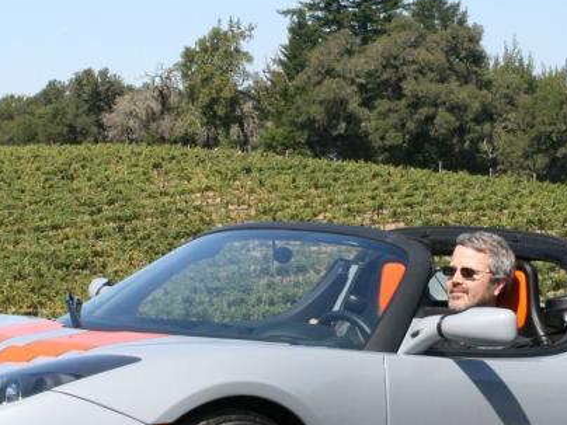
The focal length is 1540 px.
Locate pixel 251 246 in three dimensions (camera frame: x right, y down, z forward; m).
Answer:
(-0.12, 0.13, 5.96)

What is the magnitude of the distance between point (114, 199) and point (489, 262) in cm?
4439

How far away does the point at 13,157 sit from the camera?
60305mm

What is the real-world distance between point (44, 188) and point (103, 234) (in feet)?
35.5

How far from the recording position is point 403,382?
5081 mm

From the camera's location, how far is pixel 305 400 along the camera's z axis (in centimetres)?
478

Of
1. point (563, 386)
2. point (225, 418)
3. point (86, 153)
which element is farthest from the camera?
point (86, 153)

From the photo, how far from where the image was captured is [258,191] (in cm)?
5383

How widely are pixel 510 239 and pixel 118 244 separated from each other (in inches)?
1286

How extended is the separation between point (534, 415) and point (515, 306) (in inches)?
35.2

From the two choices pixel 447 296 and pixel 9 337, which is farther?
pixel 447 296

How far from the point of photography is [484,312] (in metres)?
5.06

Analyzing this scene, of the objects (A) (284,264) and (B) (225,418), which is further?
(A) (284,264)

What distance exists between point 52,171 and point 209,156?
7.32 meters

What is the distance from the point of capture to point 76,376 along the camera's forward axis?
4.50 metres

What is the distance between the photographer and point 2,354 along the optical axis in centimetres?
488

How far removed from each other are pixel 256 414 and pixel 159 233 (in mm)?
37046

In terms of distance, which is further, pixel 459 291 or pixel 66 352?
pixel 459 291

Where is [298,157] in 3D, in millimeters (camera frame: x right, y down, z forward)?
(598, -2222, 62839)

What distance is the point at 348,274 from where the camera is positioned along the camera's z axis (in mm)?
5613

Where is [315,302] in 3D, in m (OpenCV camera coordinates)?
(0.11, 0.32, 5.52)

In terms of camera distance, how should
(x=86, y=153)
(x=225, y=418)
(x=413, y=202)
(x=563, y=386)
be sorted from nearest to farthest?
1. (x=225, y=418)
2. (x=563, y=386)
3. (x=413, y=202)
4. (x=86, y=153)

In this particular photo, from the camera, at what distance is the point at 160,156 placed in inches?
2367
